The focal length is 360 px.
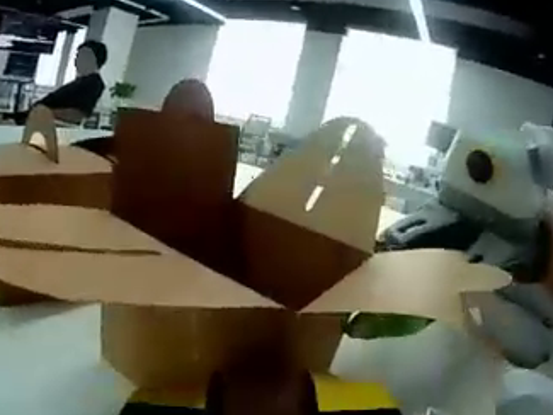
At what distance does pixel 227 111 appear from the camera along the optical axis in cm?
502.8

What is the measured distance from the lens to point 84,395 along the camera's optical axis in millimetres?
133

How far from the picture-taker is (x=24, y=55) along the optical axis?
2325 mm

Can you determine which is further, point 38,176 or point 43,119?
point 43,119

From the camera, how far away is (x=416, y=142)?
4.185 meters

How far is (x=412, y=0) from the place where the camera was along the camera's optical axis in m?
2.905

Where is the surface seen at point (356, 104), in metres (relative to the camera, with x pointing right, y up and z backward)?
(1.027, 1.300, -4.376)

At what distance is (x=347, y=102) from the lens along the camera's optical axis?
441.3 cm

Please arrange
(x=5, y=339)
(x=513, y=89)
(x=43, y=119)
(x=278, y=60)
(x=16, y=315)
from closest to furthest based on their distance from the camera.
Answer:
(x=5, y=339)
(x=16, y=315)
(x=43, y=119)
(x=513, y=89)
(x=278, y=60)

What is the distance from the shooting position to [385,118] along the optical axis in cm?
426.9

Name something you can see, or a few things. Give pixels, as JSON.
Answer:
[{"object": "open box", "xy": [201, 281]}]

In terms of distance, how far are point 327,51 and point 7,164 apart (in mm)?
4813

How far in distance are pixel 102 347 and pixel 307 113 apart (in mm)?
4672

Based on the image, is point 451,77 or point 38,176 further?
point 451,77

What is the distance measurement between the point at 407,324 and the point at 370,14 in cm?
482.2

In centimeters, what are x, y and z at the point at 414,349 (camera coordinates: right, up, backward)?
(10.9, -11.0, -25.1)

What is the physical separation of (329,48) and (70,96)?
3424 millimetres

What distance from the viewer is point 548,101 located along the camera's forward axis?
11.366 ft
